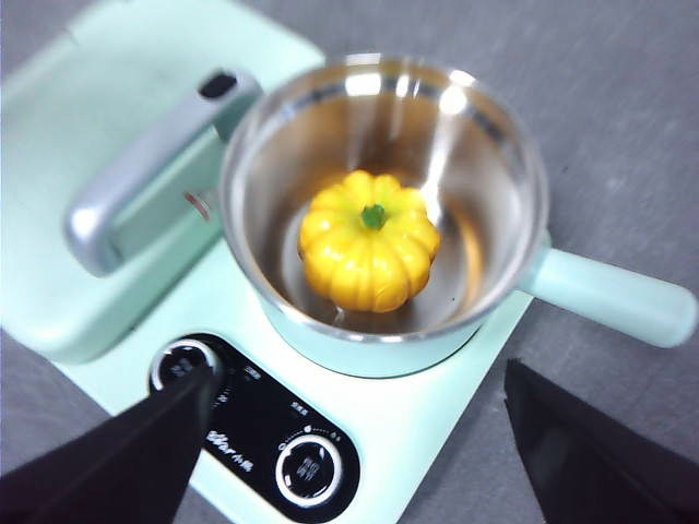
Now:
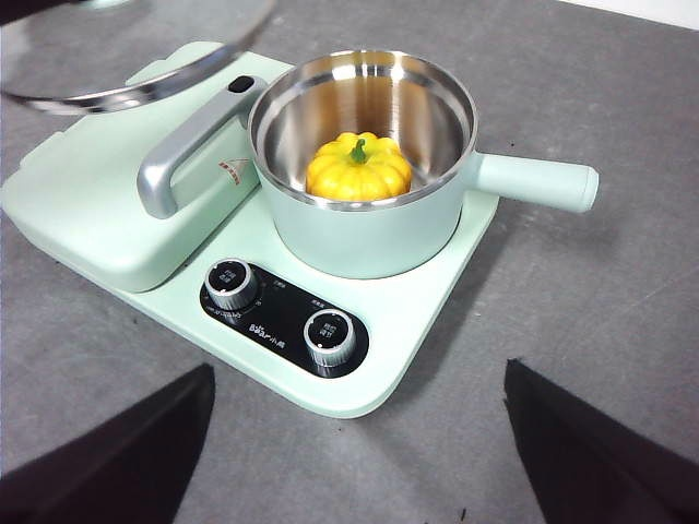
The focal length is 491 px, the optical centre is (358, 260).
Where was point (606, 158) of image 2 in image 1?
[677, 205]
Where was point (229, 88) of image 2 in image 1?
[199, 90]
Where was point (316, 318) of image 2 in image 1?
[294, 448]
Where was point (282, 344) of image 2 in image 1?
[248, 465]
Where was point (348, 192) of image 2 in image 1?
[353, 272]
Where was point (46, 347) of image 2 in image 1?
out of view
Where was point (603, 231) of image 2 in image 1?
hidden
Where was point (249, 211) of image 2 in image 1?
[223, 253]
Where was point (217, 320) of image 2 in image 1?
hidden
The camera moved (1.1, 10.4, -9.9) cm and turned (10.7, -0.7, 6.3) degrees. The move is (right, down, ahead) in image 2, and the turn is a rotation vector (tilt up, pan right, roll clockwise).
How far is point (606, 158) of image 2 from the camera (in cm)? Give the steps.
Same point in image 1: (677, 205)
Lens distortion: small
Corrected for the turn = (677, 205) rotated by (-10.7, 0.7, -6.3) degrees = (679, 262)
Shift in y = 262 - 158 = 104 px
Pixels from centre = 262 - 260 = 2 px
Depth = (focal length × move down - pixels from centre × move ahead) / shift = (491 × 10.4 - 2 × (-9.9)) / 104 = (5106.4 - (-19.8)) / 104 = 5126.2 / 104 = 49.3 cm
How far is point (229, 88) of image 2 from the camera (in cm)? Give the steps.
Same point in image 1: (199, 90)
Lens distortion: small
Corrected for the turn = (199, 90) rotated by (-10.7, 0.7, -6.3) degrees = (200, 205)
Shift in y = 205 - 88 = 117 px
Pixels from centre = 205 - 260 = -55 px
Depth = (focal length × move down - pixels from centre × move ahead) / shift = (491 × 10.4 - (-55) × (-9.9)) / 117 = (5106.4 - 544.5) / 117 = 4561.9 / 117 = 39.0 cm
